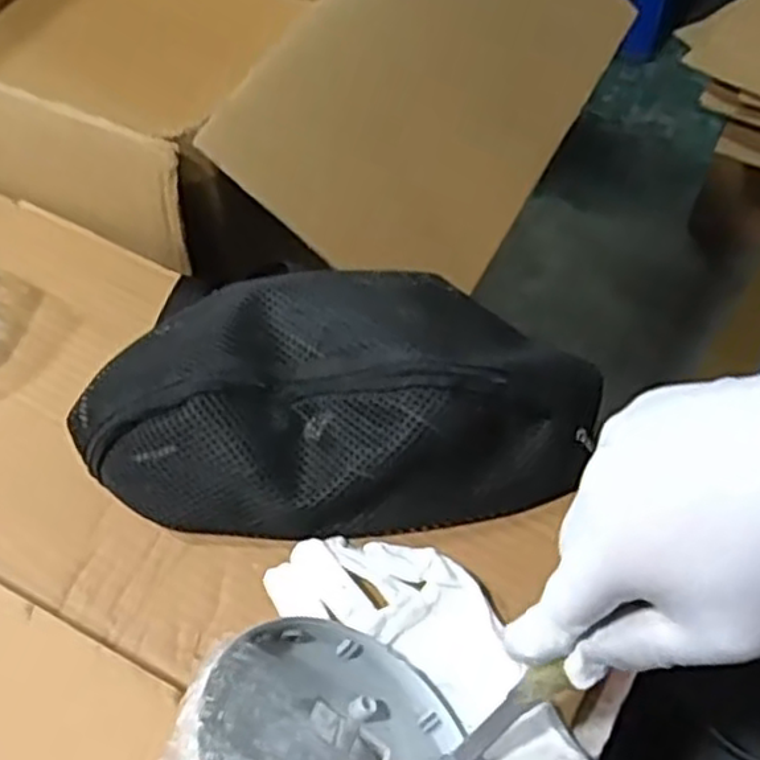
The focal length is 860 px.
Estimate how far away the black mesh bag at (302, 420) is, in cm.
47.0
